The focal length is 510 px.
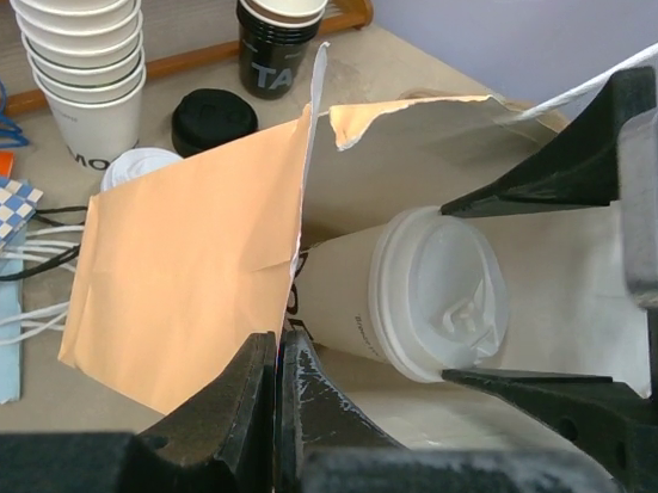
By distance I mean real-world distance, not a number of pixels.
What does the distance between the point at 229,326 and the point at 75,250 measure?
0.310 metres

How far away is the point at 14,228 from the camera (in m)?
0.405

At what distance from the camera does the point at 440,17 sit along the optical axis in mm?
728

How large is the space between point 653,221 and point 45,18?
37.9 cm

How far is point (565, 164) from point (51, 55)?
35.6cm

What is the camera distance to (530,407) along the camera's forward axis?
0.193 meters

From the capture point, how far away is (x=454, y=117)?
0.195m

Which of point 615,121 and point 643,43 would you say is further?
point 643,43

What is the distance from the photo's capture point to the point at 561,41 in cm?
67.7

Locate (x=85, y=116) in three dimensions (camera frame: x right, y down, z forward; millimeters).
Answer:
(-200, -106, 412)

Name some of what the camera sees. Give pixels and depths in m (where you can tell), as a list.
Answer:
- dark lidless cup (281, 24): 0.497 m
- paper bag (189, 262)
- black lid (214, 119): 0.519 m
- white-lidded cup (438, 291): 0.253 m

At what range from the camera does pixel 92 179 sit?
48.6 centimetres

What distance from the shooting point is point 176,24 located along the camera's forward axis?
2.034 ft

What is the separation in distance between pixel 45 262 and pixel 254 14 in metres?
0.299

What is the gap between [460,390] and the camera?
0.269 metres

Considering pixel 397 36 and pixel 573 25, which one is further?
pixel 397 36

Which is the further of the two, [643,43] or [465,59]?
[465,59]

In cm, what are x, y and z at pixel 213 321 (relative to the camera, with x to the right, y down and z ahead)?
(-3.9, 2.5, 17.0)
